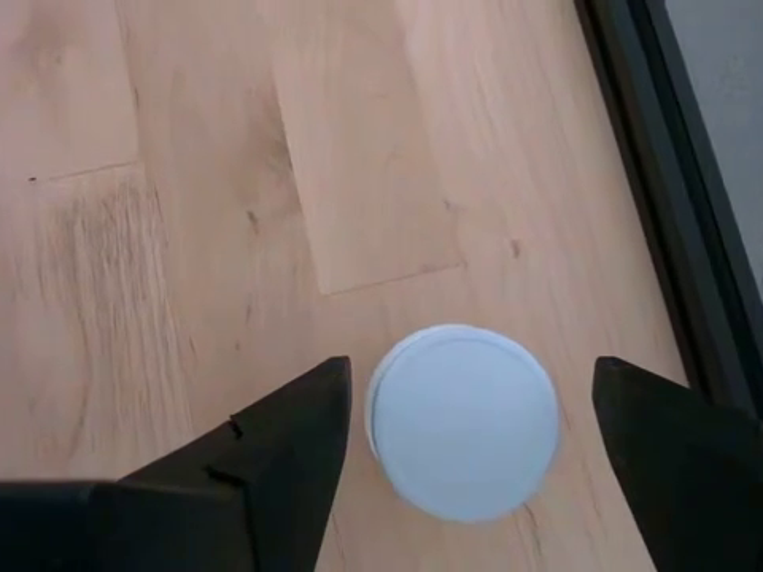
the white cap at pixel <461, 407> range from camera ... 10 centimeters.
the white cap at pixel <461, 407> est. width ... 4 centimeters.
